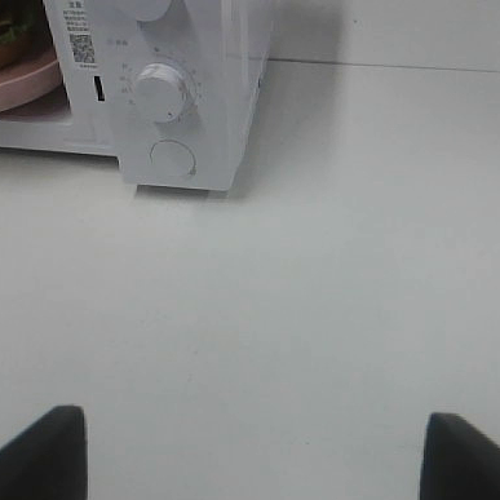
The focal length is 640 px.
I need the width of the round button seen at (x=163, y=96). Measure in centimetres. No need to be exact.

4 cm

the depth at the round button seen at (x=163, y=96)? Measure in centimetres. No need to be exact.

43 cm

